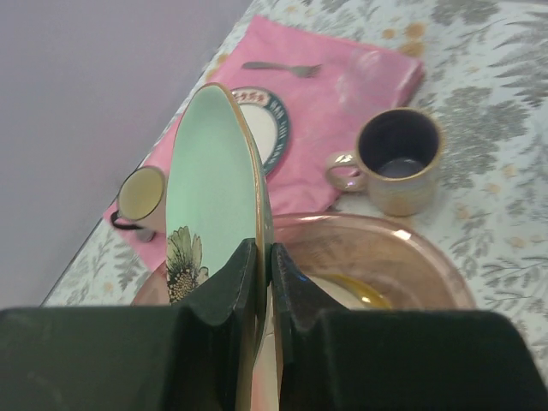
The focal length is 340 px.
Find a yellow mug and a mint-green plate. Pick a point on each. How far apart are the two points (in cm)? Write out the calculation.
Yellow mug: pixel (396, 154), depth ~ 42.4 cm
Mint-green plate: pixel (217, 207), depth ~ 20.6 cm
Difference across the image ~ 20.6 cm
Depth difference = 42.4 - 20.6 = 21.8 cm
Total distance = sqrt(difference across the image**2 + depth difference**2) = sqrt(20.6**2 + 21.8**2) = 30.0 cm
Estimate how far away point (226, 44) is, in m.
0.676
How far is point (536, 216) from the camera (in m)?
0.374
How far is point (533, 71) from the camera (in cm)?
42.9
